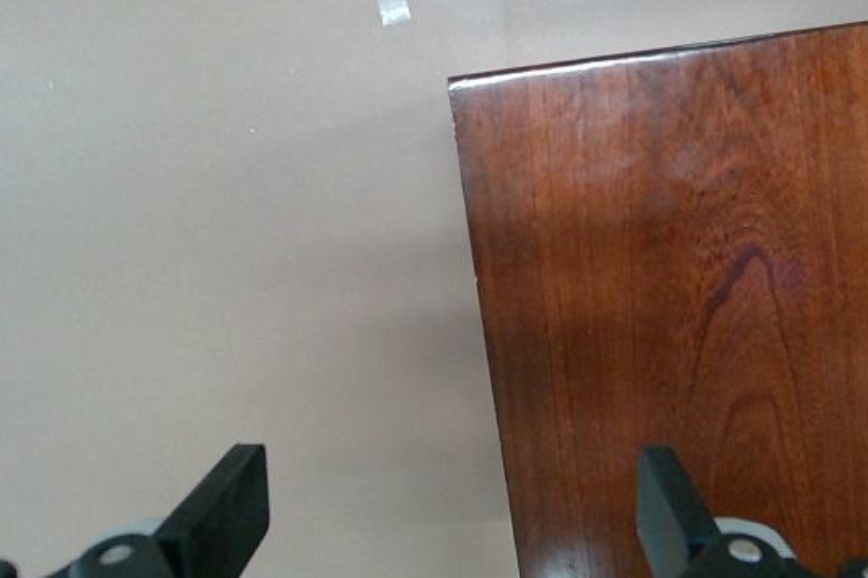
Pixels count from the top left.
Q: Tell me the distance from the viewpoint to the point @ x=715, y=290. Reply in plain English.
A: 35.8 cm, roughly.
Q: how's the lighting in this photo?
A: it's fairly even indoor light, with some glare on the shiny wood and soft shadows on the pale surface.
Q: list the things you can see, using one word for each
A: gripper, wood, tape, surface
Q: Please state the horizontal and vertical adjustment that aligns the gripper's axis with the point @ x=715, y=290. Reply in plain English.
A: 13.7 cm right and 1.1 cm up in the tool frame.
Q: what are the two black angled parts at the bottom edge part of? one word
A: gripper
